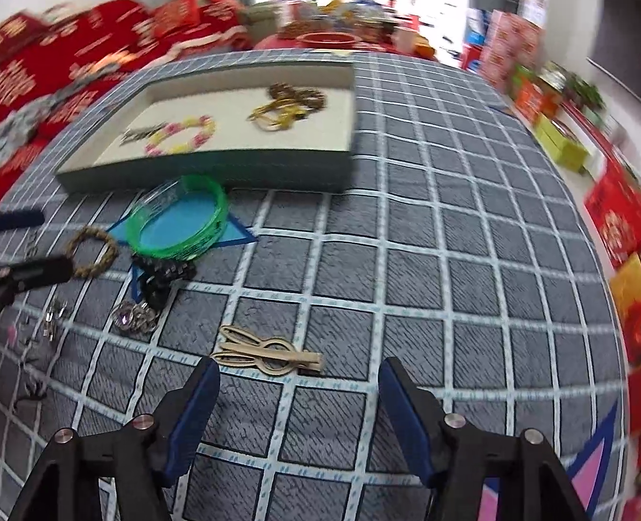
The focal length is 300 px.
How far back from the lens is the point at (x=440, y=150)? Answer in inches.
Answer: I'd say 9.5 in.
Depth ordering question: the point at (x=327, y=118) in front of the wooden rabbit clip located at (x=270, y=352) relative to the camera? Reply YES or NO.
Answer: NO
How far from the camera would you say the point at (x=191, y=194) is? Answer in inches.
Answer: Its depth is about 8.1 in.
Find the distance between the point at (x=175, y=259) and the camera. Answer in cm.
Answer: Depth: 15.7 cm.
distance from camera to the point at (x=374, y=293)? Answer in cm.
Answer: That's 15.7 cm.
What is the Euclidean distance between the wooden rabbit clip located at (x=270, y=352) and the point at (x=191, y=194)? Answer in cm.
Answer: My estimate is 13.9 cm.
